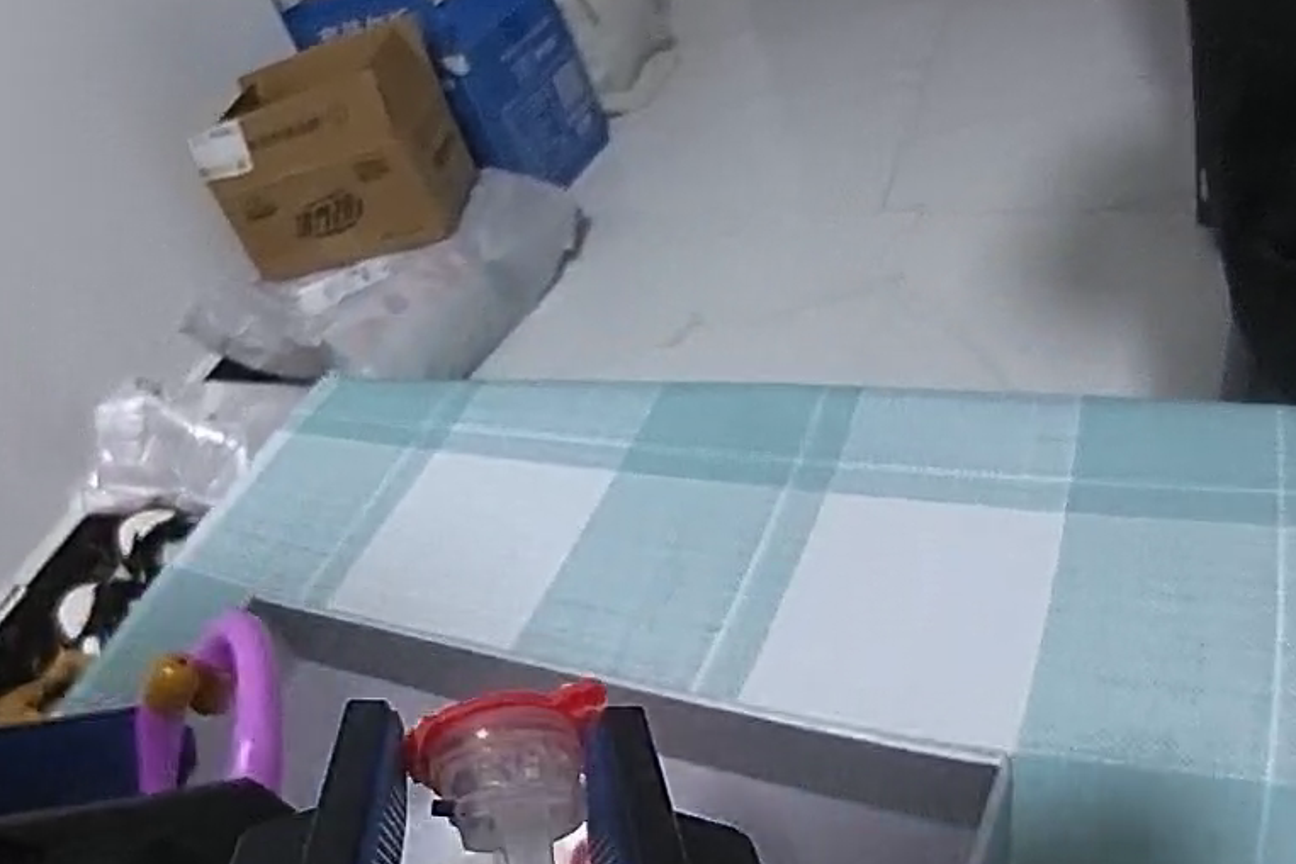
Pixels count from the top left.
Operator: How wide is the brown cardboard carton, so I know how far to open the claw in cm? Digits only.
Robot: 29.2
Operator: How far does the brown cardboard carton lie from the point of view of this shot in cm? Digits only.
Robot: 112.4
Operator: Along the viewing direction, how far away is the plastic bag located at x=420, y=316 in cm? Digits only.
Robot: 111.7
